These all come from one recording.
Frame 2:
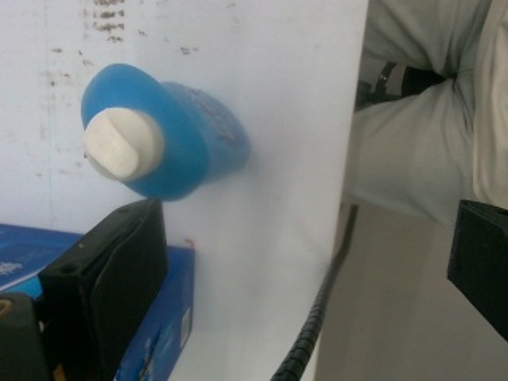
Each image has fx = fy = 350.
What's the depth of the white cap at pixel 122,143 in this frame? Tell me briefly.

Estimated at 147 millimetres.

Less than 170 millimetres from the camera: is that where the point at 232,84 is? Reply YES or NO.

NO

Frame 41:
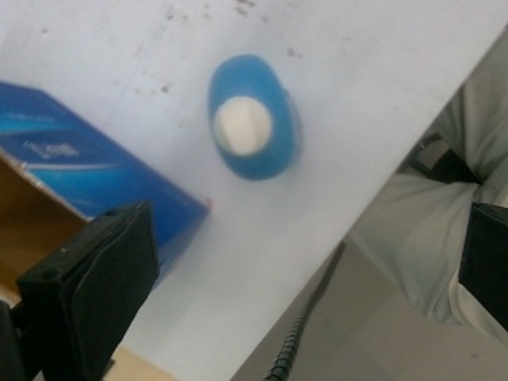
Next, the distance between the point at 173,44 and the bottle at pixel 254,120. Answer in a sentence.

The distance is about 249 millimetres.

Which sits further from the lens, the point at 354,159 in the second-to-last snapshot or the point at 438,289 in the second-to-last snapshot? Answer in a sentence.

I think the point at 438,289 in the second-to-last snapshot.

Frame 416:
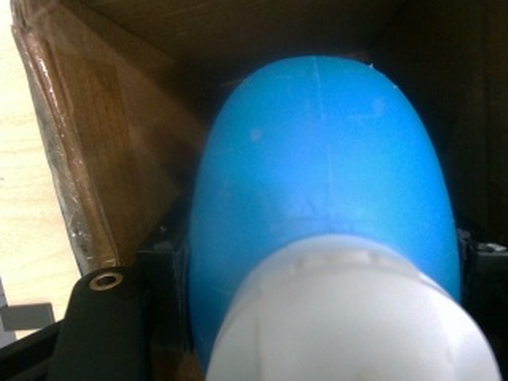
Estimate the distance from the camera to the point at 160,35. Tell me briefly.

93 millimetres, roughly.

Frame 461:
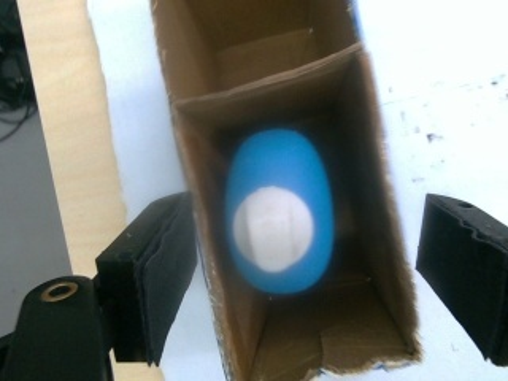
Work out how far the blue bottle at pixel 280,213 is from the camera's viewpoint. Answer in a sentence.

Its depth is about 139 millimetres.

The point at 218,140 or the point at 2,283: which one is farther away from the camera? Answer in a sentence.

The farther one is the point at 2,283.

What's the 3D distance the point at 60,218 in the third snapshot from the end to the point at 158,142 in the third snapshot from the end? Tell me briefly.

~134 millimetres

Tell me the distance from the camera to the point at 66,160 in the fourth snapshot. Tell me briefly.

389 millimetres or so.

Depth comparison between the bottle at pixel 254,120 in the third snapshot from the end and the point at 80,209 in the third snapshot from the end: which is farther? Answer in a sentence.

The point at 80,209 in the third snapshot from the end lies farther out.

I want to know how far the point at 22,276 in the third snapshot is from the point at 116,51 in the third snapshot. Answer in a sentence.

I'd say 279 millimetres.

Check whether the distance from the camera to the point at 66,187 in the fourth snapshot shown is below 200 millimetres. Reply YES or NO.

NO

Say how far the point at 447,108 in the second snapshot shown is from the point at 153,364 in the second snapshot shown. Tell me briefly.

Close to 549 millimetres.

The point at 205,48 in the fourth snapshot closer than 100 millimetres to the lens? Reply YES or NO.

NO

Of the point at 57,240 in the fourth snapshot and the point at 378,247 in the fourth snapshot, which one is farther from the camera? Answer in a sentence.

The point at 57,240 in the fourth snapshot is farther.

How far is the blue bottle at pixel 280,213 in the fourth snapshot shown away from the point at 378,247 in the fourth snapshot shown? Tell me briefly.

~92 millimetres

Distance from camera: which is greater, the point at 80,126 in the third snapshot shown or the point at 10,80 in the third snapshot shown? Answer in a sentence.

The point at 10,80 in the third snapshot shown is further.

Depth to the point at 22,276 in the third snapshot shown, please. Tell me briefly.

Estimated at 289 millimetres.

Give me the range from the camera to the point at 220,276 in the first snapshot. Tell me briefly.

369 millimetres.

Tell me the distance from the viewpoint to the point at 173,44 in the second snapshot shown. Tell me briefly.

Depth: 383 millimetres.

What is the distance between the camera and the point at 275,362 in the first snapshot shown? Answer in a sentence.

I'd say 380 millimetres.

